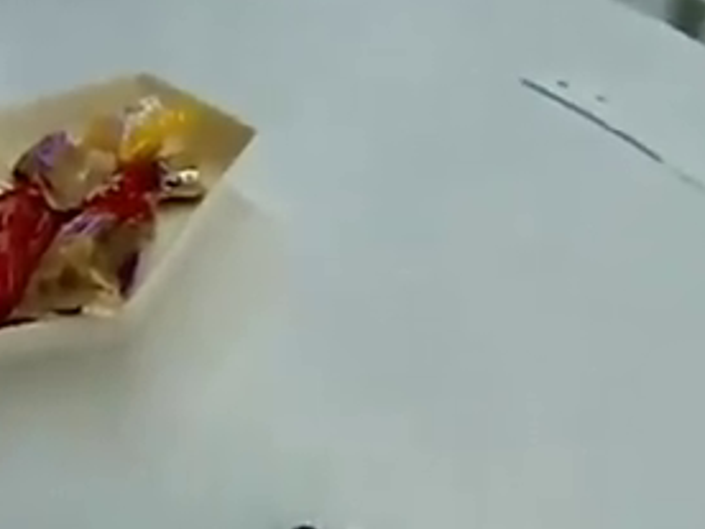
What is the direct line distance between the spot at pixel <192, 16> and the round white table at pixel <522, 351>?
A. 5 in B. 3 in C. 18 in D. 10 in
C. 18 in
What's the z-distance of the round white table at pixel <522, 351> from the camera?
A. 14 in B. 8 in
B. 8 in
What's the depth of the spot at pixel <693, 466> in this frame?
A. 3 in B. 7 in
B. 7 in
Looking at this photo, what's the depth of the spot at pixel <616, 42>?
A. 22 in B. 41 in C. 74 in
A. 22 in
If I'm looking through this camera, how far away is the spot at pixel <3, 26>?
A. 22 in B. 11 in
A. 22 in
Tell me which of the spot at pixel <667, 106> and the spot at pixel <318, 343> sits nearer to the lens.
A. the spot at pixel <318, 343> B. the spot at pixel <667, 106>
A. the spot at pixel <318, 343>
